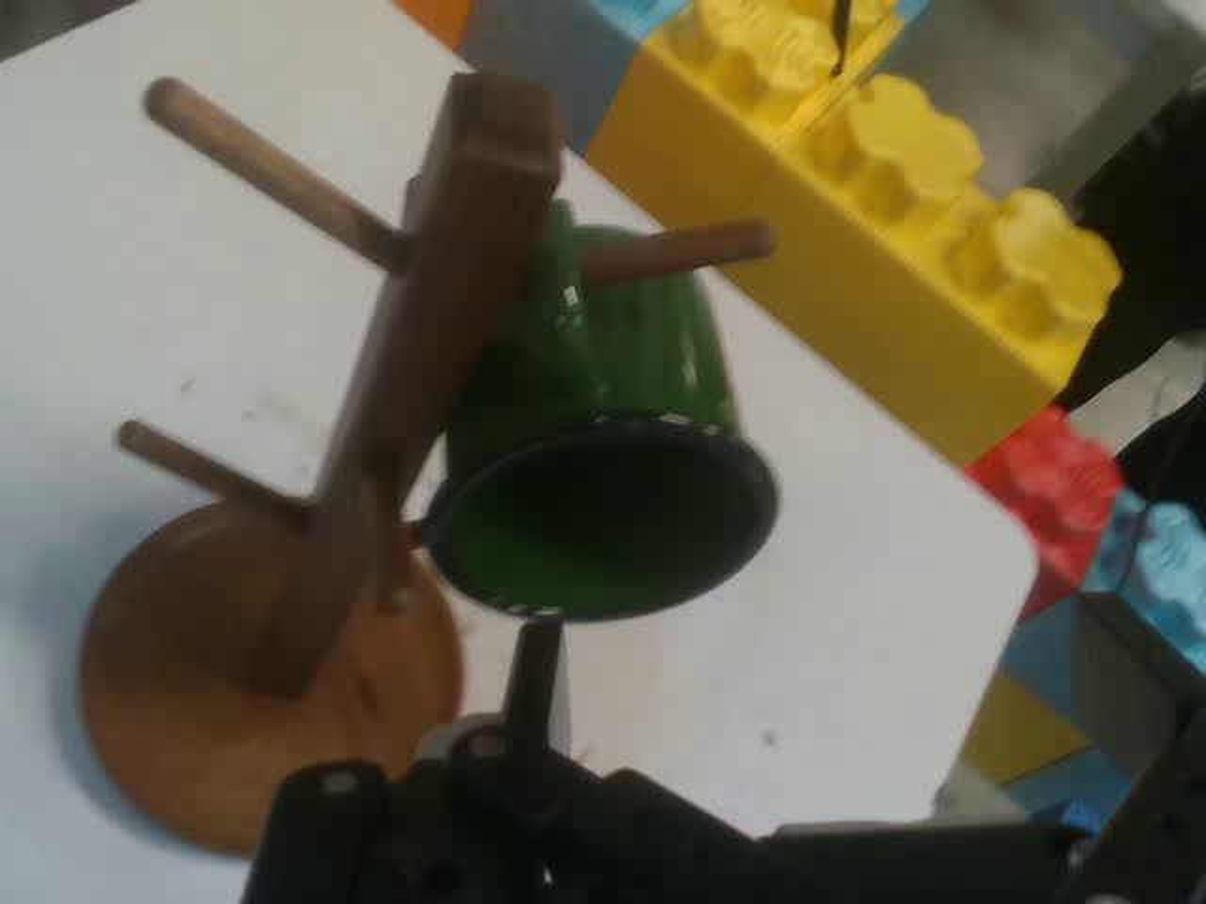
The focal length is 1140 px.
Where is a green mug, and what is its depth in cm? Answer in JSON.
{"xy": [568, 522], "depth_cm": 31.9}
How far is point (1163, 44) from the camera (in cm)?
116.4
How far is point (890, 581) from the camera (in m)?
0.62
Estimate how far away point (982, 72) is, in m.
2.03
